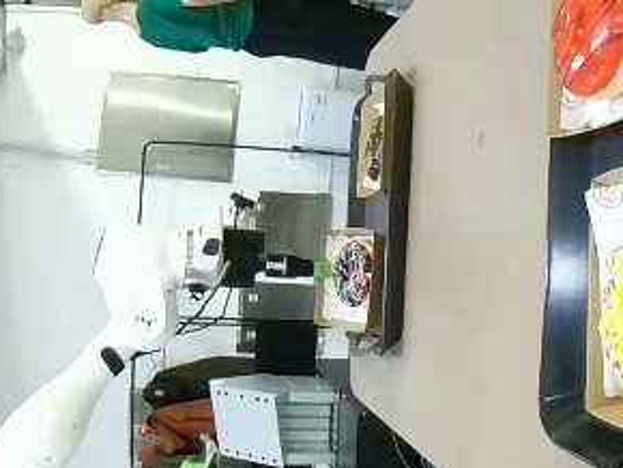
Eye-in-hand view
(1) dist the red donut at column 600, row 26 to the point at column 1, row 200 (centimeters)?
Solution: approximately 466.3 centimeters
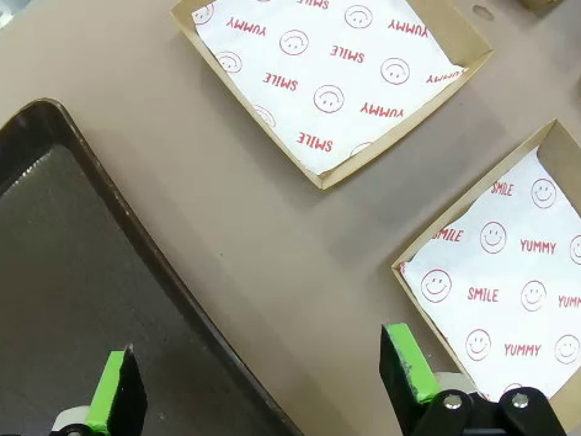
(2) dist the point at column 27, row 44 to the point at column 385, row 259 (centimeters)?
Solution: approximately 29.4 centimeters
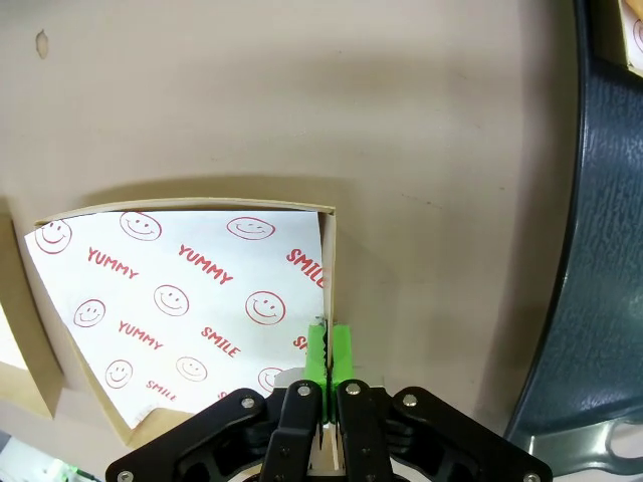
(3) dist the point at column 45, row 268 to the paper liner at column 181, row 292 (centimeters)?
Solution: approximately 6.5 centimeters
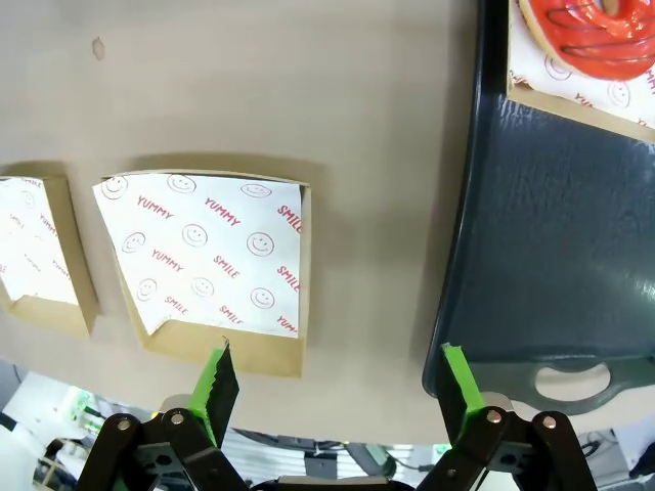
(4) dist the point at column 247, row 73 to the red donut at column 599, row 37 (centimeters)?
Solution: approximately 18.6 centimeters
